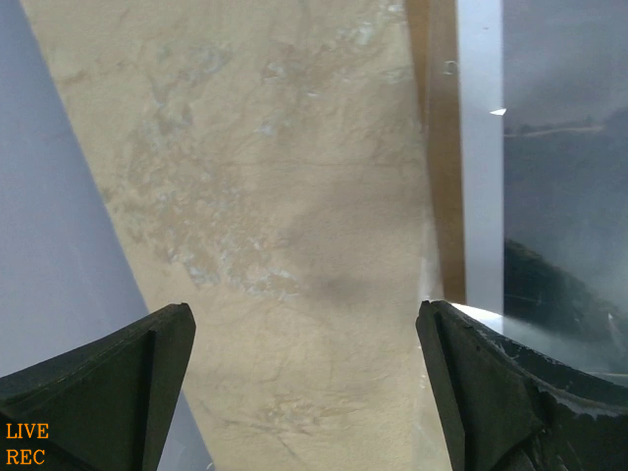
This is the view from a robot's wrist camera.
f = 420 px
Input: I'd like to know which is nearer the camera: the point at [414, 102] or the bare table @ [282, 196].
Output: point at [414, 102]
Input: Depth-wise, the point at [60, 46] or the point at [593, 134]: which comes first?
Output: point at [593, 134]
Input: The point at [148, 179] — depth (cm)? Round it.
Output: 22
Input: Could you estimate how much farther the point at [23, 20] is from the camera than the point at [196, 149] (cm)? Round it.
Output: 3
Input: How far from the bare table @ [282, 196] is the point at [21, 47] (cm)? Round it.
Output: 18
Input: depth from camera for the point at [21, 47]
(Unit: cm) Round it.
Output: 24
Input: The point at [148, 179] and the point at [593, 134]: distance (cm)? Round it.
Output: 20
